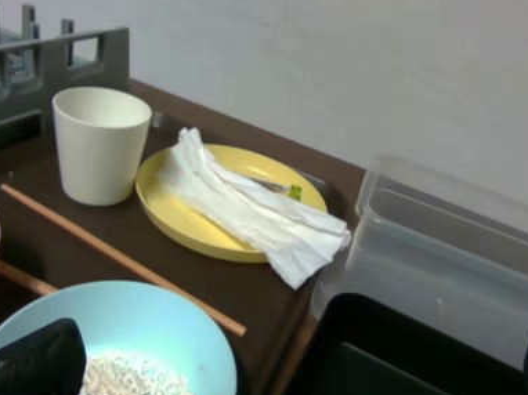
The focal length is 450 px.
Operator: Along the approach direction, how far is the round yellow plate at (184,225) past the fingertips?
A: 279 mm
B: 149 mm
Robot: A
Operator: State the lateral offset of the wooden chopstick at (58,220) with respect to the gripper tips.
A: 194 mm to the left
B: 194 mm to the right
Robot: A
Operator: How far away along the pointing direction is the blue bowl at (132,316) from the gripper fingertips?
A: 66 mm
B: 31 mm
C: 141 mm
Robot: C
Operator: Checking: how far is the white cup from my camera right now?
A: 354 mm
B: 194 mm
Robot: A
